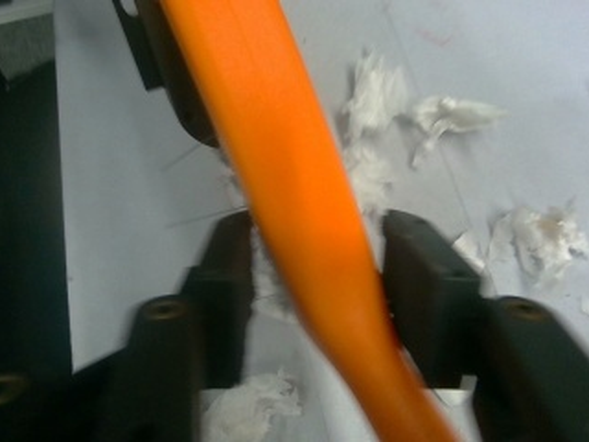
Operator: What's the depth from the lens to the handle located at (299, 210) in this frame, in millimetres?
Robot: 85 millimetres
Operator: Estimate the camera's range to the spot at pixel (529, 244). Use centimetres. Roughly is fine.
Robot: 19 centimetres
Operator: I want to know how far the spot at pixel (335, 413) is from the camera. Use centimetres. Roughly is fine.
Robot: 17 centimetres
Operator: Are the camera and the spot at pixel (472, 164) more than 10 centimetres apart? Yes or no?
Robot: Yes
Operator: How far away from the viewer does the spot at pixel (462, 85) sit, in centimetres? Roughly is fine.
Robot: 22 centimetres
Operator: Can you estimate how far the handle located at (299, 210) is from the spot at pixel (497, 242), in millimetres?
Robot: 144 millimetres
